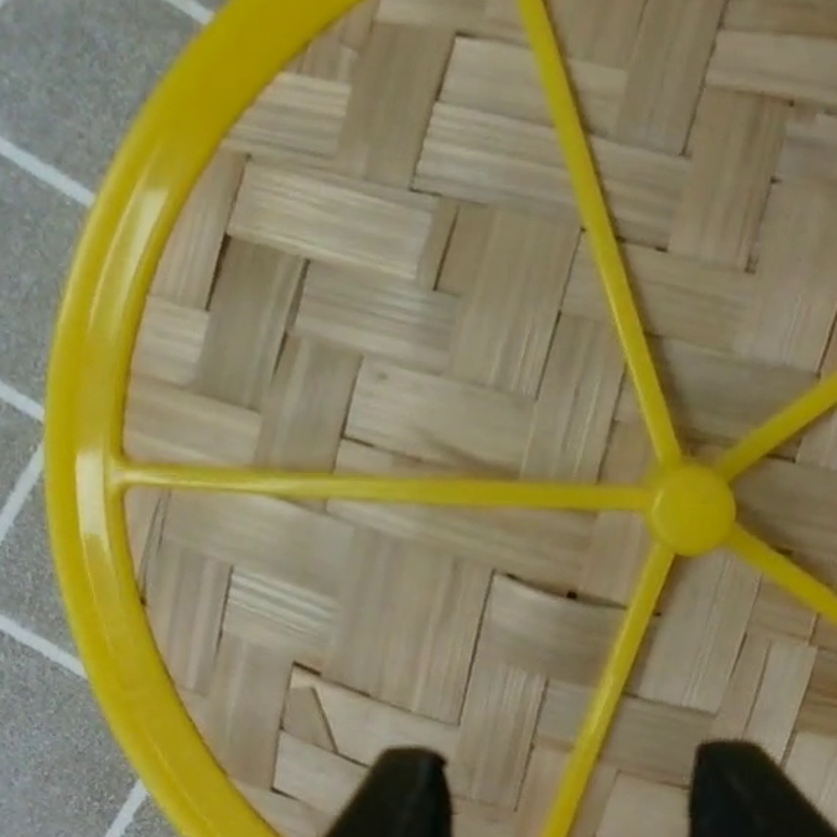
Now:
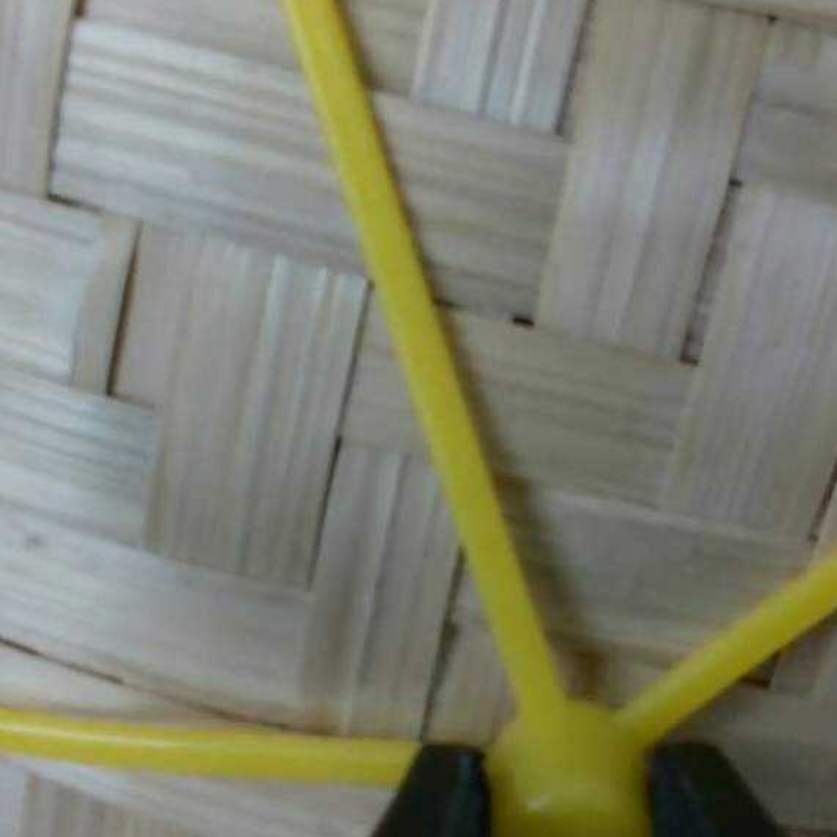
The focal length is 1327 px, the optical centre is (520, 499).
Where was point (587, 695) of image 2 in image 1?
moved
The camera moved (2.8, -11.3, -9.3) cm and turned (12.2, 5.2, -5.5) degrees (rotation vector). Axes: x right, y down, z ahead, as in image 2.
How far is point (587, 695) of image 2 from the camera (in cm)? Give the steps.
In image 1: it moved, so can't triangulate
Depth ≈ 12.4 cm
